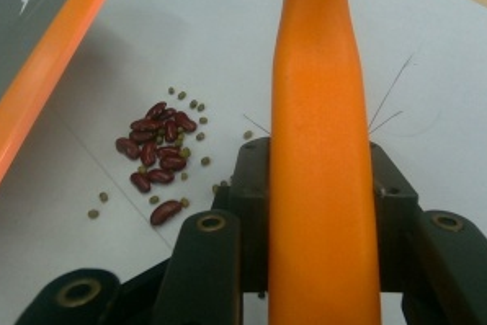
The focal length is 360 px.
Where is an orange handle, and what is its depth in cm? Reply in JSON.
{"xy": [322, 234], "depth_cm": 7.3}
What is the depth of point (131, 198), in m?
0.192
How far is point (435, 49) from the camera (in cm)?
26.0
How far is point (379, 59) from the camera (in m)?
0.253
